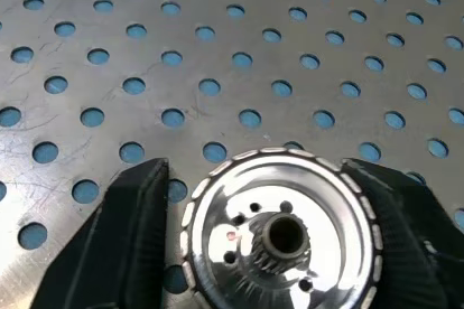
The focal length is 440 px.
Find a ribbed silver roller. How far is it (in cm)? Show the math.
Position in the image: (281, 234)
Edge pixels: (183, 248), (379, 248)
Apparent size = 379 - 183 = 196 px
Actual size: about 3.7 cm
Depth = focal length * actual size / apparent size = 440 * 3.7 / 196 = 8.3 cm
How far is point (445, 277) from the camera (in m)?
0.063
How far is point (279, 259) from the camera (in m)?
0.081
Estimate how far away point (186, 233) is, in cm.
8.8
